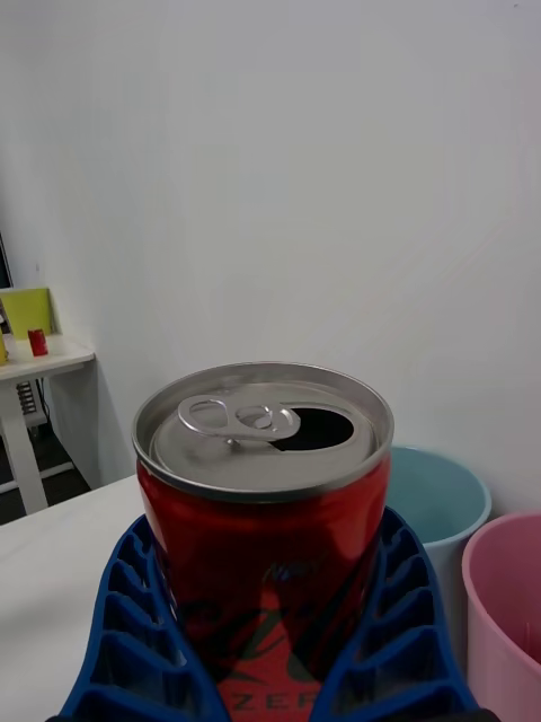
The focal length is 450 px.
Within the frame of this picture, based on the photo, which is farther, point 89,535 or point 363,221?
point 89,535

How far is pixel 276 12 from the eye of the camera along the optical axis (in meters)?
0.491

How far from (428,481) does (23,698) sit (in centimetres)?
48.5

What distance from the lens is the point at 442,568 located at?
1.056ft

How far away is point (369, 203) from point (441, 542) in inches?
12.55

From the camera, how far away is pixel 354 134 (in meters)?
0.442

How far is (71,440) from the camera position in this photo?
244.5cm

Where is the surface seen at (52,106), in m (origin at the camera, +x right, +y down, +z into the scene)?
(-0.615, -0.742, 1.261)

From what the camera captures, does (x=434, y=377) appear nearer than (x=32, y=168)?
Yes

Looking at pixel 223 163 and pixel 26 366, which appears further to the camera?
pixel 26 366

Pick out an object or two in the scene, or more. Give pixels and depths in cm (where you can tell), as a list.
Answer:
- can (266, 507)
- light blue bin (445, 498): 42.7 cm

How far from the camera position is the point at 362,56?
0.414 meters

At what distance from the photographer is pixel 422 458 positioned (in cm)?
44.5

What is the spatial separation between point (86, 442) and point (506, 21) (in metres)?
2.112

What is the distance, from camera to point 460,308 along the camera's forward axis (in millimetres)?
392

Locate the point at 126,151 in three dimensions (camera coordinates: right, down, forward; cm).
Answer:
(-28.8, -44.1, 91.2)

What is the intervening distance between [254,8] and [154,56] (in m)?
0.290

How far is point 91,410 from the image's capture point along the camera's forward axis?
1.789 meters
